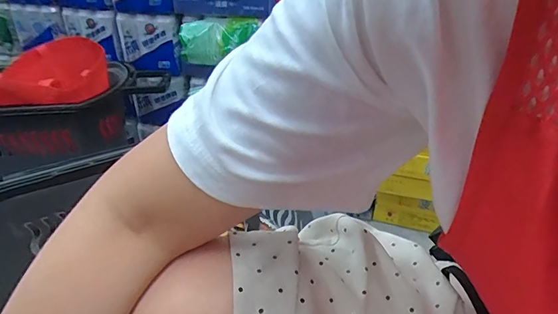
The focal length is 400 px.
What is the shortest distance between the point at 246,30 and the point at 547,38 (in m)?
0.88

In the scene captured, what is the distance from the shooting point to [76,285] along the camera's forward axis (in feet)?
0.78

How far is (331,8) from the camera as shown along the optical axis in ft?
0.60

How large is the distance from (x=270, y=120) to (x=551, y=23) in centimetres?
12.7

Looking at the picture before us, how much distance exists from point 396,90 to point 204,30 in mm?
895

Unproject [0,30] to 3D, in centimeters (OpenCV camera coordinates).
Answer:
(-86.9, -39.3, 125.2)

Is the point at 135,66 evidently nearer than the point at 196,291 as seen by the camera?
No

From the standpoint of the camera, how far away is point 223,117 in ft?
0.72

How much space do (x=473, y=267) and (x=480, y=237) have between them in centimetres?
2.5

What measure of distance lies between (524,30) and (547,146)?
48mm

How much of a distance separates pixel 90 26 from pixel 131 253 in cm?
110.0

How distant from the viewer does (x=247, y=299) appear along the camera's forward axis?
0.862ft

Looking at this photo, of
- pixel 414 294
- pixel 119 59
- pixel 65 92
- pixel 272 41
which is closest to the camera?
pixel 272 41

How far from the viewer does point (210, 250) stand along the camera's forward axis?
0.934ft

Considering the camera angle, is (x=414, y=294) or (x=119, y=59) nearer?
(x=414, y=294)

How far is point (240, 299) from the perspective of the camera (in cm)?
26.2

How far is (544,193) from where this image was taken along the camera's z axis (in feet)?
0.56

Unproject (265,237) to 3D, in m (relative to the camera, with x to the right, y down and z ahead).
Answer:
(-0.011, 0.062, 0.311)

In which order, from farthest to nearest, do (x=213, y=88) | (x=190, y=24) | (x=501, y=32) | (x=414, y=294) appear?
(x=190, y=24) > (x=414, y=294) > (x=213, y=88) > (x=501, y=32)

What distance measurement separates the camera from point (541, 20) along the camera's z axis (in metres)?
0.15

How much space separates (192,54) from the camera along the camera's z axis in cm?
101.8

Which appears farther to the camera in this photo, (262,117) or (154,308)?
(154,308)

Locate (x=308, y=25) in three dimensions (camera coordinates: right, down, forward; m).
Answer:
(0.014, -0.063, 0.191)
